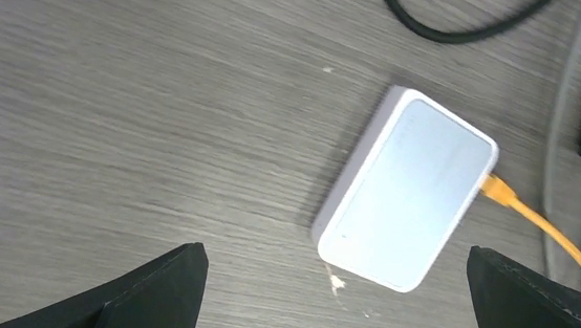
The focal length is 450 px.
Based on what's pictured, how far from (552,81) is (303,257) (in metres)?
0.186

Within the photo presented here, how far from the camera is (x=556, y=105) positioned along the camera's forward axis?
26.7cm

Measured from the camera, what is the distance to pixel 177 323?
125mm

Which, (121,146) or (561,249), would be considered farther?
(561,249)

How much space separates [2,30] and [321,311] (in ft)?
0.713

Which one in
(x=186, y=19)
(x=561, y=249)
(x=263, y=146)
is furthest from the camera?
(x=561, y=249)

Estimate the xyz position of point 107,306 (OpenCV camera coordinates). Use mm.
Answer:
(-36, 29, 93)

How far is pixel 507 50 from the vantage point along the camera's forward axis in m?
0.255

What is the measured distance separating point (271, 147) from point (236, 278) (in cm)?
8.0

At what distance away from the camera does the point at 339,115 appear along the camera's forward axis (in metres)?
0.249

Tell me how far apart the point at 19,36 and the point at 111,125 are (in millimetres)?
52

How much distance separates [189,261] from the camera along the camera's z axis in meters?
0.137

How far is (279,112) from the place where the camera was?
0.243 m

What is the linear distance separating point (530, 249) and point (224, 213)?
209mm

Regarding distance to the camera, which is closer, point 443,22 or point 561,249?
point 443,22

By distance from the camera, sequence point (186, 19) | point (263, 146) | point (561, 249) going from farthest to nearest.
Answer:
point (561, 249) → point (263, 146) → point (186, 19)

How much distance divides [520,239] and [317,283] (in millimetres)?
144

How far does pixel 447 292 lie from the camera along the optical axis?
11.50 inches

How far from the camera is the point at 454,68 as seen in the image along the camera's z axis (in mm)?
252

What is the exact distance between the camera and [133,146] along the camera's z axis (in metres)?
0.236

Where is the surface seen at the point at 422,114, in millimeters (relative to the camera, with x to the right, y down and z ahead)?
(68, -26, 231)

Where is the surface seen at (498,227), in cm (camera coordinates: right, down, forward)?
(13.9, 4.2, 28.6)

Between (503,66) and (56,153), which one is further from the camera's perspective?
(503,66)
